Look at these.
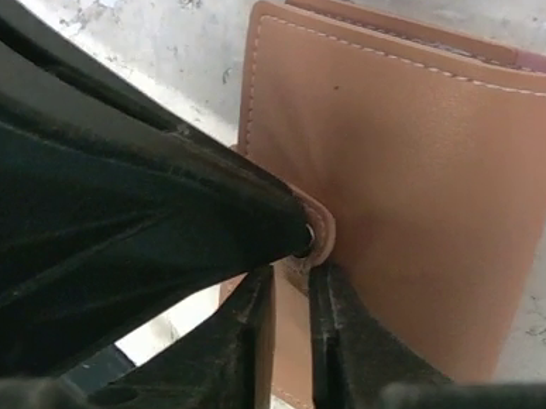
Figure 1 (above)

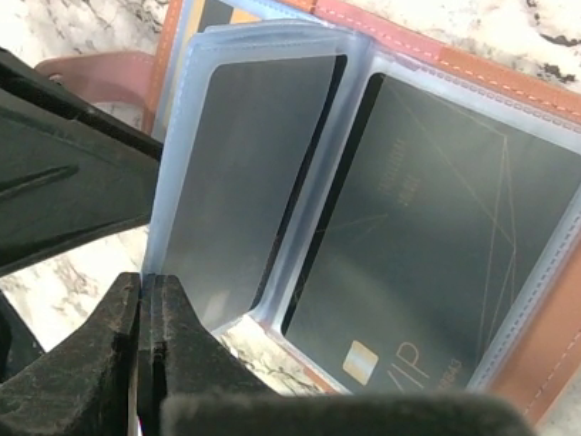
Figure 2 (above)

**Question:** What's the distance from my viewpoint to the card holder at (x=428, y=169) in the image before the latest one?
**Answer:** 12.0 cm

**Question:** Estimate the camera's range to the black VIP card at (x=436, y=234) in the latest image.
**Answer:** 15.9 cm

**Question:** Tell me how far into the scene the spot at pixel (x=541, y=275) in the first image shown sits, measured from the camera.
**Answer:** 13.3 cm

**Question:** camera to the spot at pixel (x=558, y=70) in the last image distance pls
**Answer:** 14.5 cm

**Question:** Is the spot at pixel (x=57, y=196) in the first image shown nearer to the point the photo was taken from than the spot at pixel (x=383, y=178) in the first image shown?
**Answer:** yes

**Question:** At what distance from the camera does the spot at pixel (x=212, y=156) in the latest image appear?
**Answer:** 13.8 cm

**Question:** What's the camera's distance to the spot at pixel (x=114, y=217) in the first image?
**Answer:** 11.4 cm

